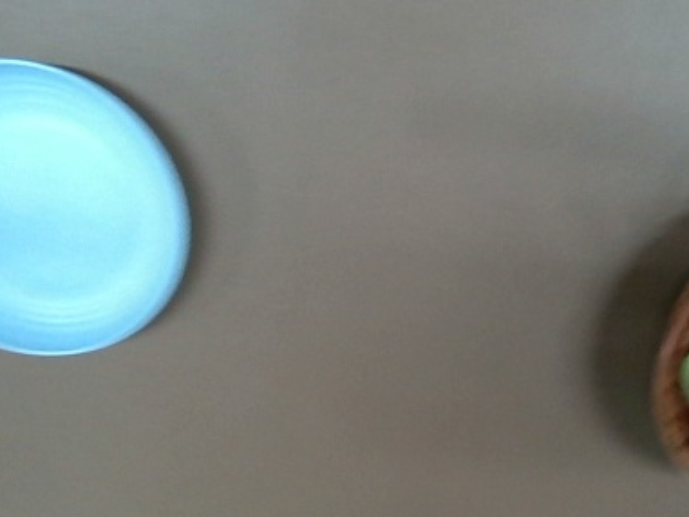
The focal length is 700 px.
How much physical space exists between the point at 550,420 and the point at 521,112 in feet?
0.814

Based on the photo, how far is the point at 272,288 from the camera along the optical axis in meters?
0.531

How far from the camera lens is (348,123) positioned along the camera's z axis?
19.54 inches

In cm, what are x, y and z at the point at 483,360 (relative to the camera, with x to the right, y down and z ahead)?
(11.0, 8.1, 54.2)

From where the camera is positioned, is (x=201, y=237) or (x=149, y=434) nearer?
(x=201, y=237)

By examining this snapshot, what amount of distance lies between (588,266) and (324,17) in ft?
0.855

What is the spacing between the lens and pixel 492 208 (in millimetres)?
509

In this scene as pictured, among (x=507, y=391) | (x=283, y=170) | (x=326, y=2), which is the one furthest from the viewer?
(x=507, y=391)

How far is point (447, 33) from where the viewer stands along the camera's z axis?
18.83 inches

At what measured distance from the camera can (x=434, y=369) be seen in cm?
54.5

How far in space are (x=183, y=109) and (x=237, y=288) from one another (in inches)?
5.15

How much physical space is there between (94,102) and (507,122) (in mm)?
276

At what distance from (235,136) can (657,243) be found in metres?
0.319

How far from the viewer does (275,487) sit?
0.577 meters

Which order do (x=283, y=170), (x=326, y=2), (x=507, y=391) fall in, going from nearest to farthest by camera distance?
(x=326, y=2), (x=283, y=170), (x=507, y=391)

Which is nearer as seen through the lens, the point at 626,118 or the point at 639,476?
the point at 626,118

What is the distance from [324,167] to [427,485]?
0.905 ft

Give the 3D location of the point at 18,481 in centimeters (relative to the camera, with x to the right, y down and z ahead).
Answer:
(-25.9, 18.0, 58.1)

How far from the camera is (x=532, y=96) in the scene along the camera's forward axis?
1.597 feet

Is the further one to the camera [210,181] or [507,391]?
[507,391]

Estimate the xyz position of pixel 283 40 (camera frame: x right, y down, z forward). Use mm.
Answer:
(-39, -144, 483)

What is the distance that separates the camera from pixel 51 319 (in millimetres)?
532

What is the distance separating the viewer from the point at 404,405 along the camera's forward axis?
0.554 meters
